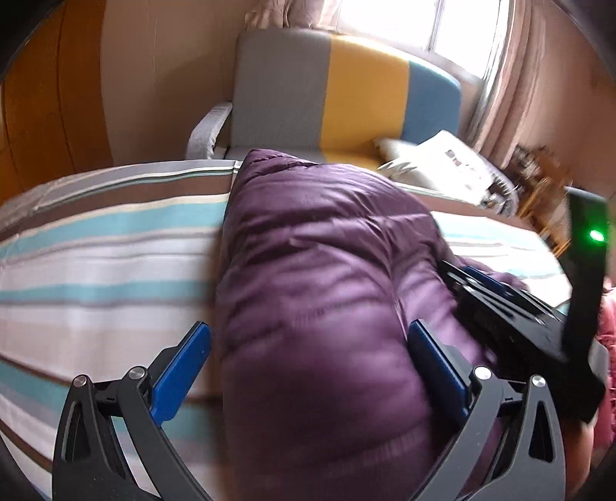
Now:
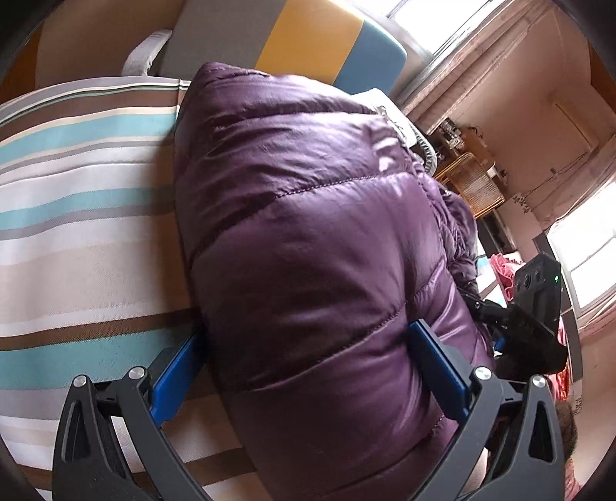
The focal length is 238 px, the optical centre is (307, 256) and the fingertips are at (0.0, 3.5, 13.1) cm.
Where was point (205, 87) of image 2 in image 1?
[245, 185]
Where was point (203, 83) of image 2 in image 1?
[244, 180]
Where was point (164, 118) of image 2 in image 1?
[218, 206]
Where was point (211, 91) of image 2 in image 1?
[249, 192]
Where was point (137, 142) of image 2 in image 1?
[192, 234]
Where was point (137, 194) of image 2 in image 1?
[189, 287]
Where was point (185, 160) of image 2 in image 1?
[226, 263]
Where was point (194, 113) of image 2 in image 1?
[233, 215]
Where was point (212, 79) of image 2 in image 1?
[253, 175]
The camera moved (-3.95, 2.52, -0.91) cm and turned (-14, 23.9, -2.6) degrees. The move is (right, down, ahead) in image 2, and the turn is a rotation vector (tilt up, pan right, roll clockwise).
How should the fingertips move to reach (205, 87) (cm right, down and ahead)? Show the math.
Same point in image 1: (245, 185)
Lens distortion: too large to triangulate
Depth by eye ≈ 11.7 cm
Right of the camera ≈ -6.8 cm
Down from the camera ≈ -11.2 cm
From the fingertips = (right, down, depth) - fingertips = (-6.8, -11.2, 11.7) - (0.0, 3.5, 13.1) = (-6.8, -14.7, -1.4) cm
If I closed now, would that point be between the fingertips? no
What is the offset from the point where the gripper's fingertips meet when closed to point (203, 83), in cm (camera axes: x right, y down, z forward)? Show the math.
Same point in image 1: (244, 180)
Lens distortion: too large to triangulate
Depth by eye ≈ 12.1 cm
Right of the camera ≈ -7.3 cm
Down from the camera ≈ -12.1 cm
From the fingertips = (right, down, depth) - fingertips = (-7.3, -12.1, 12.1) - (0.0, 3.5, 13.1) = (-7.3, -15.6, -1.0) cm
If I closed now, would that point be between the fingertips? no
